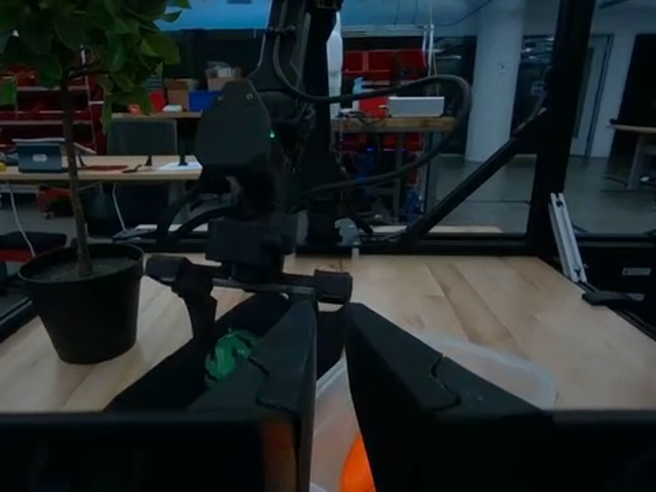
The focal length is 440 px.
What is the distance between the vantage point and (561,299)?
61.9 centimetres

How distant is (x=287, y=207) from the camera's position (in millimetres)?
372

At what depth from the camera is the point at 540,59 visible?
503.6 centimetres

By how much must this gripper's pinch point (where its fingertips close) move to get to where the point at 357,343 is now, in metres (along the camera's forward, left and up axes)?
(-0.018, -0.005, 0.000)

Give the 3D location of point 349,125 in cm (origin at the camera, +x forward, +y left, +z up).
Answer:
(243.2, -11.0, 65.8)

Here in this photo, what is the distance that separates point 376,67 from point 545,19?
2.165 m

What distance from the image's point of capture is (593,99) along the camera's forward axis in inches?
206.87

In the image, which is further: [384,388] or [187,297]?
[187,297]

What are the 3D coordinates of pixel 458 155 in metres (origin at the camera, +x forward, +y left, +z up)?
(5.376, -1.529, 1.074)

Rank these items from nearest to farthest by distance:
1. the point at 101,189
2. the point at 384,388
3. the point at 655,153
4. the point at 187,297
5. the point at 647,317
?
1. the point at 384,388
2. the point at 187,297
3. the point at 647,317
4. the point at 101,189
5. the point at 655,153

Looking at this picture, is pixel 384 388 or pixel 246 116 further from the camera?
pixel 246 116

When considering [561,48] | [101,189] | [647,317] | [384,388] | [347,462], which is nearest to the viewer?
[384,388]

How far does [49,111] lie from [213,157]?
173.47 inches

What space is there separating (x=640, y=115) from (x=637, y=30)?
2.935ft

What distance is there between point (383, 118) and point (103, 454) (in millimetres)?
2523

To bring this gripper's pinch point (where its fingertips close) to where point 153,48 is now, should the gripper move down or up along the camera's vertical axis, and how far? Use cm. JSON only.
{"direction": "up", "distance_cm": 20.4}

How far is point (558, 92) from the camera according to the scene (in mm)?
711

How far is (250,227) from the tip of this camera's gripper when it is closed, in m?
0.254

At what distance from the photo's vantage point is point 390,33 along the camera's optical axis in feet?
14.985

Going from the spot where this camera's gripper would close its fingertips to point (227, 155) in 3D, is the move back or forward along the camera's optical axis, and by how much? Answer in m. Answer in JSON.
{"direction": "forward", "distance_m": 0.206}

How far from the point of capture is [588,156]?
534.8cm

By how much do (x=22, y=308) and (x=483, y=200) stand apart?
3.846m

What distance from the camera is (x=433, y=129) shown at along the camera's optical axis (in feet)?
7.659

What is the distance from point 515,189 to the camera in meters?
4.295

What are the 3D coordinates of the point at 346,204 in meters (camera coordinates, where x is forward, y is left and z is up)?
(0.800, -0.031, 0.074)

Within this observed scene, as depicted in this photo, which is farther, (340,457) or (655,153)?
(655,153)

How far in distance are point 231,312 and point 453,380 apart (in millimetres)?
481
